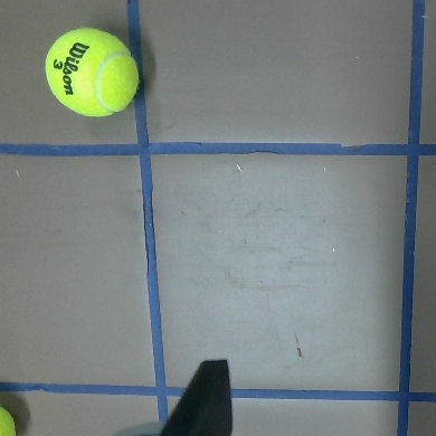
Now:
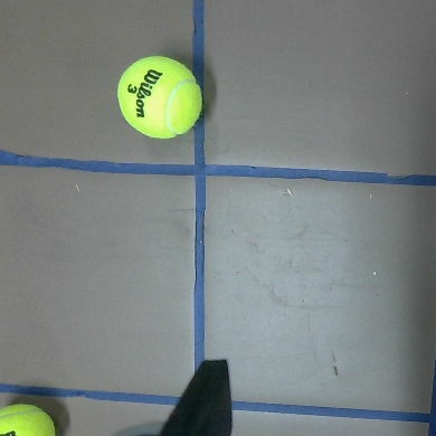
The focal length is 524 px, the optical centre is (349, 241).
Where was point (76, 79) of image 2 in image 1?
[6, 58]
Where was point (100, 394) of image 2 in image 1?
[58, 386]
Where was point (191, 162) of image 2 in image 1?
[134, 141]
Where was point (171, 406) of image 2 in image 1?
[133, 396]
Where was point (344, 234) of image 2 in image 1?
[300, 210]
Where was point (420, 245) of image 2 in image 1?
[380, 218]
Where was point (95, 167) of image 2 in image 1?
[33, 150]
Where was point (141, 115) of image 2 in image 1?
[70, 92]
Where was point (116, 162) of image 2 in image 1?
[55, 145]
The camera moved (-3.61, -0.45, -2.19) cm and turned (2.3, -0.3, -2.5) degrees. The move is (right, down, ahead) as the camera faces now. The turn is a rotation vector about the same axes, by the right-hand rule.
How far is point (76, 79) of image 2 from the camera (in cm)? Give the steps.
Same point in image 1: (6, 58)
Lens distortion: small
Corrected for the turn = (6, 58) rotated by (-2.3, 0.3, 2.5) degrees = (22, 67)
Parallax in x = 22 - 76 = -54 px
Pixels from centre = 22 - 349 = -327 px
Depth = (focal length × move right - pixels from centre × move ahead) / parallax = (524 × (-3.61) - (-327) × (-2.19)) / (-54) = (-1891.64 - 716.13) / (-54) = -2607.77 / (-54) = 48.3 cm
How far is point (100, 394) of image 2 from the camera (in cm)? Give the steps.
Same point in image 1: (58, 386)
Lens distortion: small
Corrected for the turn = (58, 386) rotated by (-2.3, 0.3, 2.5) degrees = (52, 395)
Parallax in x = 52 - 100 = -48 px
Pixels from centre = 52 - 349 = -297 px
Depth = (focal length × move right - pixels from centre × move ahead) / parallax = (524 × (-3.61) - (-297) × (-2.19)) / (-48) = (-1891.64 - 650.43) / (-48) = -2542.07 / (-48) = 53.0 cm
